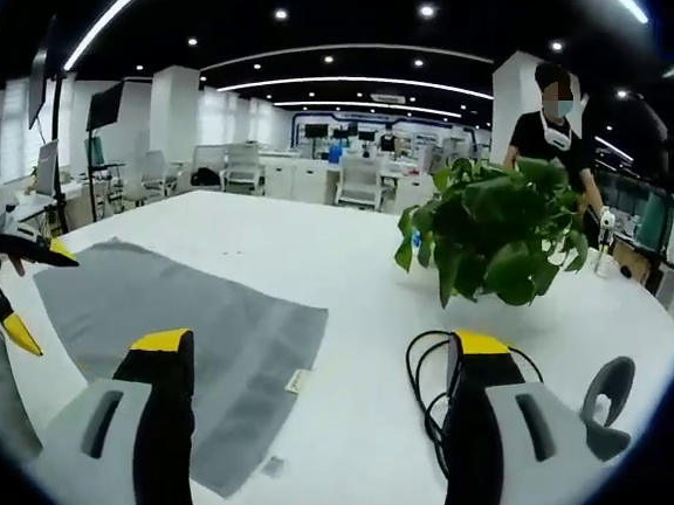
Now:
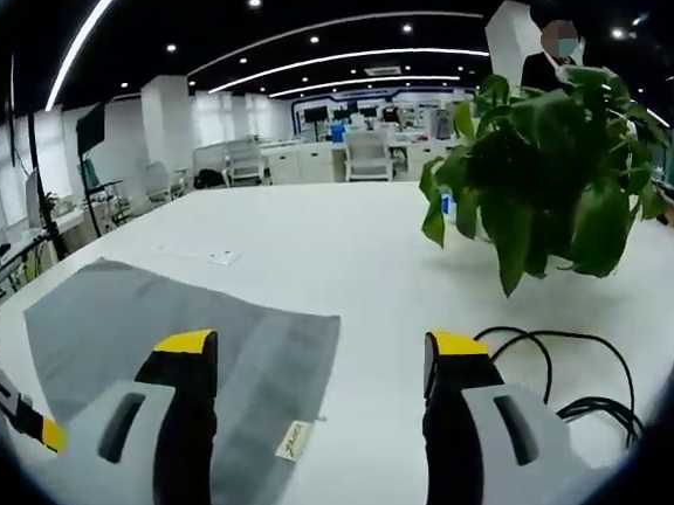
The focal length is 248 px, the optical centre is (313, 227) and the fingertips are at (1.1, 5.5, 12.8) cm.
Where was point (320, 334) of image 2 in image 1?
[314, 318]
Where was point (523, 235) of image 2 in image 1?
[455, 269]
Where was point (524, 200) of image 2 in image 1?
[470, 246]
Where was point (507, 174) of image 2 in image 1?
[461, 228]
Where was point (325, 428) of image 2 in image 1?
[317, 374]
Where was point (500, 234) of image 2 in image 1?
[443, 267]
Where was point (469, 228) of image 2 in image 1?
[426, 260]
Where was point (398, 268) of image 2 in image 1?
[372, 282]
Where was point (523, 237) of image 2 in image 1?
[455, 271]
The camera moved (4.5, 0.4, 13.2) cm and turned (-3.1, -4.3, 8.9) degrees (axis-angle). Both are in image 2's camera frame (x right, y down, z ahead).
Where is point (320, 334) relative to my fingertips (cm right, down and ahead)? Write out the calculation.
Same point in image 1: (314, 318)
Lens distortion: small
Corrected for the turn = (314, 318) rotated by (3.1, 4.3, -8.9) degrees = (345, 301)
Disparity in y = 301 − 334 = -33 px
Pixels from centre = 301 − 227 = 74 px
Depth = (focal length × move down − pixels from centre × move ahead) ÷ disparity = (248 × 0.4 − 74 × 13.2) ÷ (-33) = (99.2 − 976.8) ÷ (-33) = -877.6 ÷ (-33) = 26.6 cm
Right of the camera ≈ 0.9 cm
Down from the camera ≈ 12.3 cm
From the fingertips = (right, down, depth) − fingertips = (0.9, 12.3, 26.6) − (1.1, 5.5, 12.8) = (-0.2, 6.8, 13.8) cm
Between the fingers? no
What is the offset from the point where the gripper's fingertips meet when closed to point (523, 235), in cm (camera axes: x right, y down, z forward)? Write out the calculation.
Same point in image 1: (455, 269)
Lens distortion: too large to triangulate
Depth by eye ≈ 16.0 cm
Right of the camera ≈ 18.6 cm
Down from the camera ≈ 0.8 cm
From the fingertips = (right, down, depth) − fingertips = (18.6, 0.8, 16.0) − (1.1, 5.5, 12.8) = (17.5, -4.7, 3.2) cm
Between the fingers? no
